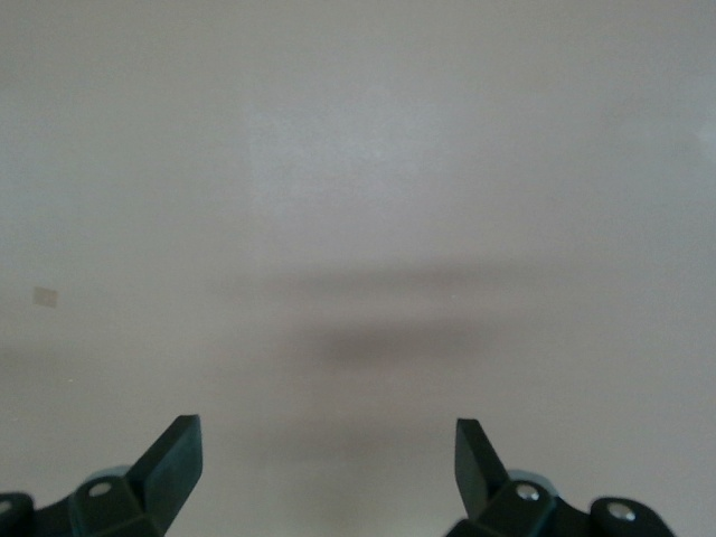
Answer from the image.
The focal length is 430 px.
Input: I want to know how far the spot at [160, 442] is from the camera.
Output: 0.129 m
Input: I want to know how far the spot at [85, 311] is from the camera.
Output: 0.561 m
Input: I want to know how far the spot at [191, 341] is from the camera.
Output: 0.565 m
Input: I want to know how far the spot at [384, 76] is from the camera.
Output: 0.513 m
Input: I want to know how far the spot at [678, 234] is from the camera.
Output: 0.535 m
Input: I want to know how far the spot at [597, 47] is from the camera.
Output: 0.504 m
